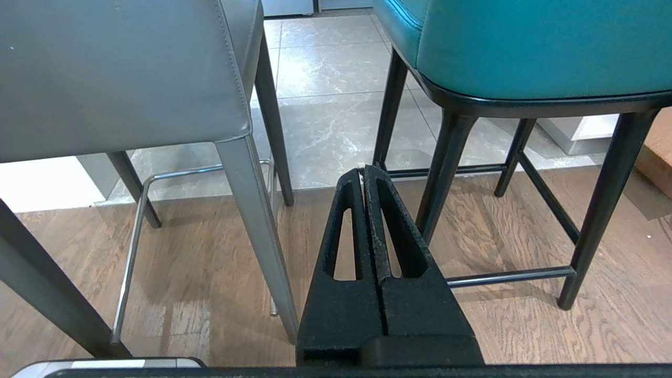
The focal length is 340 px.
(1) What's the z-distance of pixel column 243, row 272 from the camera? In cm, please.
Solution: 86.0 cm, roughly.
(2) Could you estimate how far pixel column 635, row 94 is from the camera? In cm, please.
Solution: 38.3 cm from the camera.
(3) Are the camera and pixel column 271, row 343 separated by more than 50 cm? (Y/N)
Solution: Y
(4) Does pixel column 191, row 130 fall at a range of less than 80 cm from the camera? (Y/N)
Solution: Y
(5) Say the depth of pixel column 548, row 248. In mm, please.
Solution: 890 mm or so.
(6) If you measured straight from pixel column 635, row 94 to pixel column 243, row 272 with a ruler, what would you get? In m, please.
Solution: It comes to 0.817 m.
